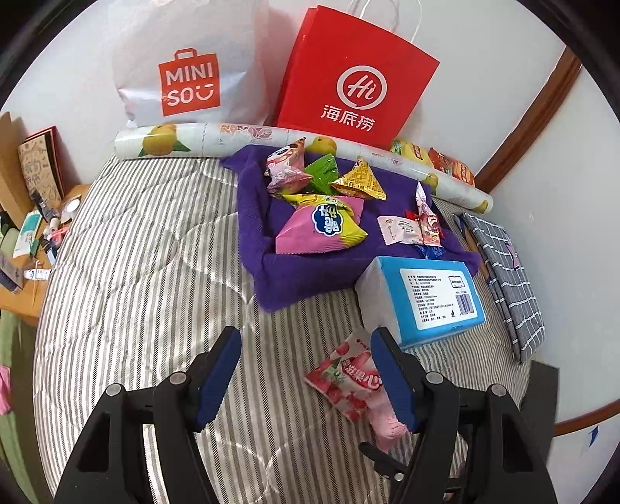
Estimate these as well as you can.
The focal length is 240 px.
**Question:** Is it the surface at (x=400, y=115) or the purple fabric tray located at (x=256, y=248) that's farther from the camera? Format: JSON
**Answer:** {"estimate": "surface at (x=400, y=115)"}

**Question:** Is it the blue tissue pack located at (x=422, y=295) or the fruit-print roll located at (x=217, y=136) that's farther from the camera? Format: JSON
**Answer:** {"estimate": "fruit-print roll"}

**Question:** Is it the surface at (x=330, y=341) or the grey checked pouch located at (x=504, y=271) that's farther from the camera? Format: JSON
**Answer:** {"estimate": "grey checked pouch located at (x=504, y=271)"}

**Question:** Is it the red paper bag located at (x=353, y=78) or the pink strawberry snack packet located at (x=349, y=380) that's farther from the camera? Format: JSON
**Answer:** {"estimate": "red paper bag"}

